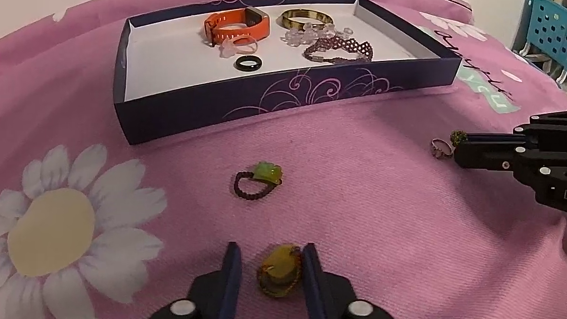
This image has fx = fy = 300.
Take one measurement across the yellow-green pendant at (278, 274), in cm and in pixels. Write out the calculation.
Actual size ≈ 2.2 cm
Edges: (278, 246), (279, 298)
Size in the image = √((279 - 278)² + (298 - 246)²) = 52 px
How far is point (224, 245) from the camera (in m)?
0.131
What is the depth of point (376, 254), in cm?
13.0
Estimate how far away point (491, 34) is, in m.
0.559
